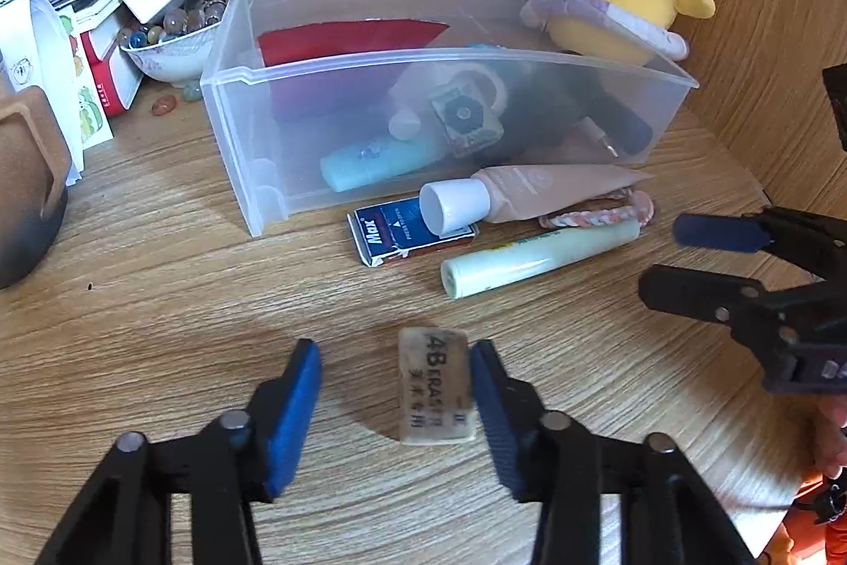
Q: How wide is the white cap seen at (451,204), so I know how far to open the claw? Measure in inches. Just the number.
A: 0.8
Q: What distance separates the white cap seen at (451,204) from the camera? Measure in inches. Just the number.
A: 5.5
Q: Please, the length of the white cap seen at (451,204)? Measure in inches. Just the number.
A: 1.1
